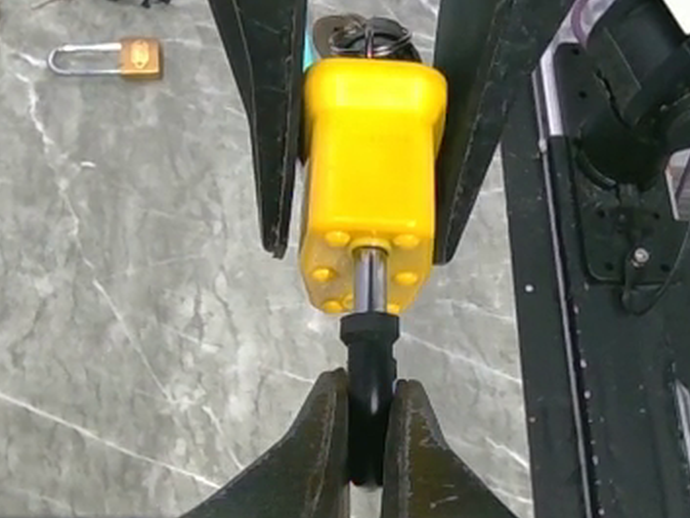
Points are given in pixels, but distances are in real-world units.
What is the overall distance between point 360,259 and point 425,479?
0.05 meters

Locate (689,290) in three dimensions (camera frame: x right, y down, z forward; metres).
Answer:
(0.234, 0.021, 0.502)

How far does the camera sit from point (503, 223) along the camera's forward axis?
0.52m

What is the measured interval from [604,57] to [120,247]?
31.8 centimetres

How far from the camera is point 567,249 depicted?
51.1 centimetres

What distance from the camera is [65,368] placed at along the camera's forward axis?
17.93 inches

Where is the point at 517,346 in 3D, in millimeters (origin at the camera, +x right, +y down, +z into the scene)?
(110, 56, 480)

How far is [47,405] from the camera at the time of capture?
0.45 m

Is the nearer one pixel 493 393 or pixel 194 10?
pixel 493 393

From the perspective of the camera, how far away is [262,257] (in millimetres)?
496

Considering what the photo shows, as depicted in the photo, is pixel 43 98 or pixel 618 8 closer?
pixel 618 8

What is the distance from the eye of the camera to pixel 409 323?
0.48 m

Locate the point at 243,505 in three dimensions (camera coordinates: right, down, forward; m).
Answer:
(-0.011, 0.027, 0.085)

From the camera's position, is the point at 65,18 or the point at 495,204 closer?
the point at 495,204

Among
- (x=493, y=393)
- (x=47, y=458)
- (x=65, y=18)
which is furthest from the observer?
(x=65, y=18)

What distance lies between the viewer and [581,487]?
447 millimetres

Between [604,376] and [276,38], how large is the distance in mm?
396

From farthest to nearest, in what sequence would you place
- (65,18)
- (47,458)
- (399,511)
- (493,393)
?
(65,18) > (493,393) > (47,458) > (399,511)

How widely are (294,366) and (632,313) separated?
22.3cm

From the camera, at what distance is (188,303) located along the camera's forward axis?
47.8 cm

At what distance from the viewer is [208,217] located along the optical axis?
1.657 ft

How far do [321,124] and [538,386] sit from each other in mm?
371

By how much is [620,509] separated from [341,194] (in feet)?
1.25
